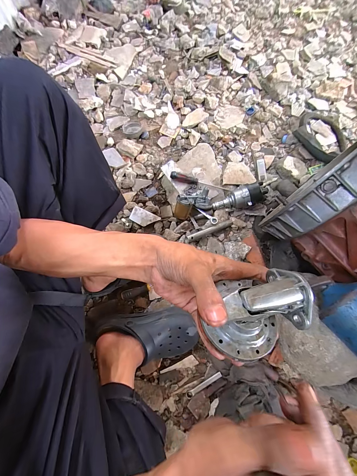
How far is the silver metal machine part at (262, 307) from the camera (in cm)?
19.7
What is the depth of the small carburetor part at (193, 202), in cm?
70.7
